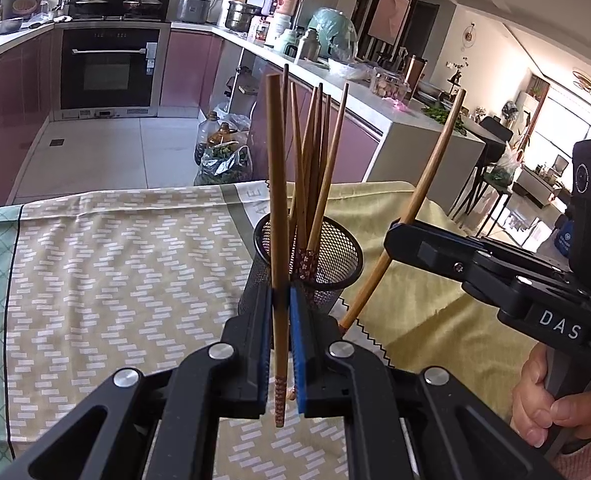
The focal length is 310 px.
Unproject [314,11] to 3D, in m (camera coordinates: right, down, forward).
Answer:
(0.135, -1.391, 1.512)

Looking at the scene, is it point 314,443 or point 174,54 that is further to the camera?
point 174,54

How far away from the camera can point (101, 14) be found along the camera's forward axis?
1476 mm

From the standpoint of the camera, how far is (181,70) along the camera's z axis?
2004 millimetres

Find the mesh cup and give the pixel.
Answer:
(325, 258)

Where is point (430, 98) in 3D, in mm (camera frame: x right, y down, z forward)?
(1098, -1093, 2105)

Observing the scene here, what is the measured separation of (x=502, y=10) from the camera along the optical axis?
261.5cm

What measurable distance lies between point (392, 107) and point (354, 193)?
1.710ft

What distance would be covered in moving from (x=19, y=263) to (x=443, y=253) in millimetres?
364

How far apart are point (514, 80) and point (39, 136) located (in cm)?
756.5

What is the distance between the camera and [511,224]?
11.894 feet

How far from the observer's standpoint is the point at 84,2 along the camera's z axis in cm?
133.5

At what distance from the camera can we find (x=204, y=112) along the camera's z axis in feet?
7.33

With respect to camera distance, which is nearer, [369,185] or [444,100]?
[369,185]

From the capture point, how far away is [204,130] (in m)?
1.68

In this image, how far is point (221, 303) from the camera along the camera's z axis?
289 millimetres

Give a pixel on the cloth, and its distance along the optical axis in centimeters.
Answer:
[101, 268], 26.6 centimeters

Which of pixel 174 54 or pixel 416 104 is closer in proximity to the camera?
pixel 416 104
